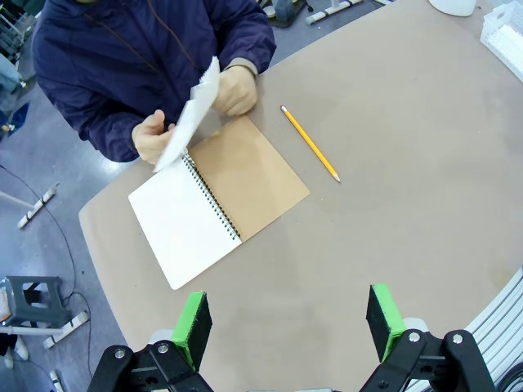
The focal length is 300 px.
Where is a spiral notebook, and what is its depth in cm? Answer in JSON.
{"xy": [197, 210], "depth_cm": 50.2}
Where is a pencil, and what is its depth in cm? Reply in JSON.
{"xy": [320, 155], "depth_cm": 48.1}
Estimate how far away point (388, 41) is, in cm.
52.7
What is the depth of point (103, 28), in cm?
41.1
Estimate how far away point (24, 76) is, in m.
2.622
